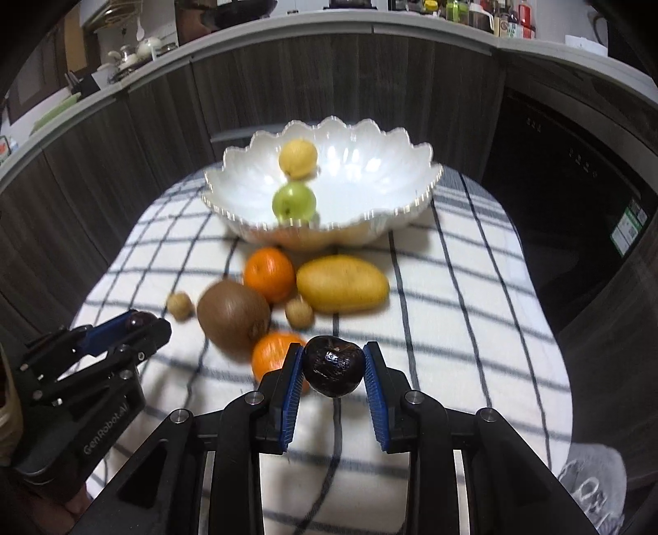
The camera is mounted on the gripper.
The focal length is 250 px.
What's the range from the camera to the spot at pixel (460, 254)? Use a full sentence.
The z-distance from the camera to the spot at pixel (460, 254) is 25.6 cm.
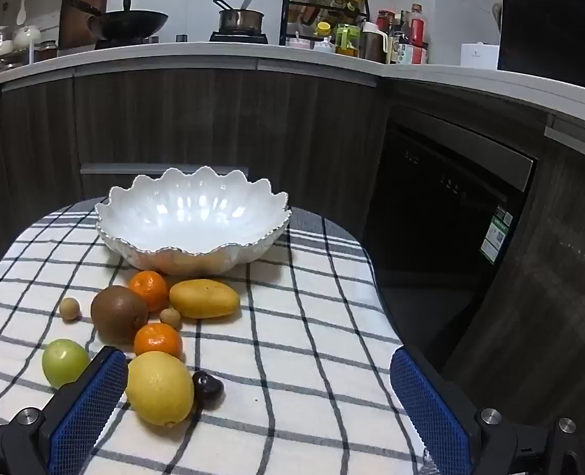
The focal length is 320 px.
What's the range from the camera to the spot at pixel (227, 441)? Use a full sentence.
The z-distance from the camera to the spot at pixel (227, 441) is 21.0 cm.
